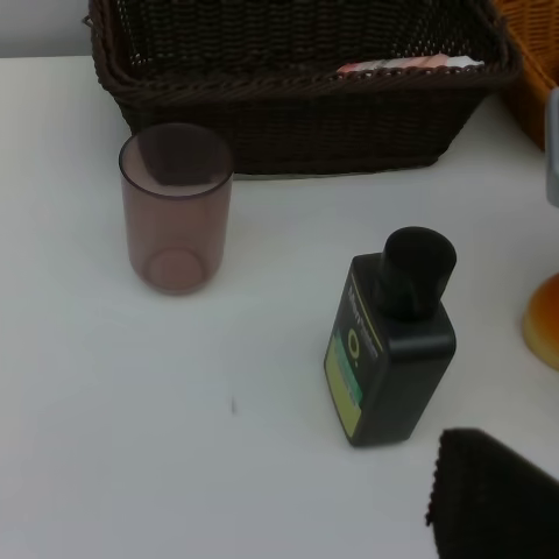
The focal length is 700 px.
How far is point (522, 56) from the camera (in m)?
0.496
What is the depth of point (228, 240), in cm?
50.7
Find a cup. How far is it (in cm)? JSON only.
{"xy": [176, 206], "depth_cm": 40.2}
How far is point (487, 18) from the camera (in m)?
0.534
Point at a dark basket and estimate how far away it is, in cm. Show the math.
Location: (303, 122)
Edge pixels: (104, 88), (497, 88)
Apparent size = 497 − 104 = 393 px
True size ≈ 26.6 cm
Distance from the camera = focal length × true size ÷ apparent size = 700 × 26.6 ÷ 393 = 47.4 cm
